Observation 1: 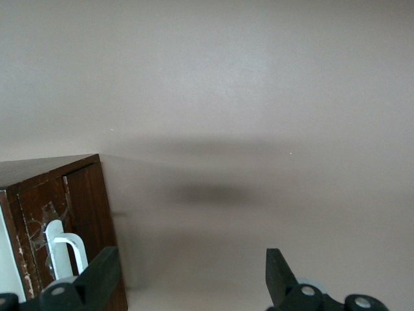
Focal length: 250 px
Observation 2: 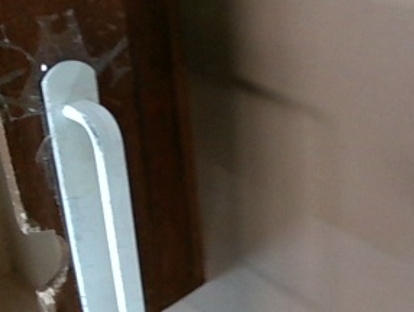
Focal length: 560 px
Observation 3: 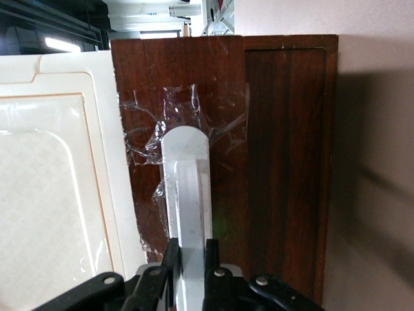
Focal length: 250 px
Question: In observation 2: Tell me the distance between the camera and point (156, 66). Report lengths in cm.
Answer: 46.3cm

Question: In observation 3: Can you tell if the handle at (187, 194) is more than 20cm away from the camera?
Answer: no

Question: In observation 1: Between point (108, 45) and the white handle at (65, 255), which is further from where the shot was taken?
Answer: point (108, 45)

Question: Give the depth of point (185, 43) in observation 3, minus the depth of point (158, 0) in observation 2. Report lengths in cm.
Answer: -30.3cm

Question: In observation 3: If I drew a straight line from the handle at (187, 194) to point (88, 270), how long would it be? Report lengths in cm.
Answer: 22.7cm

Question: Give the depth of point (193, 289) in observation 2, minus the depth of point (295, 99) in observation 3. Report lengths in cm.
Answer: 32.8cm

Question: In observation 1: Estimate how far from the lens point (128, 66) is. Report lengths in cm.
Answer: 43.8cm

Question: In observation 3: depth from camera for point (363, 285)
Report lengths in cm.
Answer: 23.4cm

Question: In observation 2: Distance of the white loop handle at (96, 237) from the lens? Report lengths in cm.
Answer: 34.4cm

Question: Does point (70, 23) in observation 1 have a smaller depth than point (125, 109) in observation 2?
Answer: no

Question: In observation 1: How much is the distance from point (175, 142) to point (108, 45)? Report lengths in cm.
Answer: 20.2cm

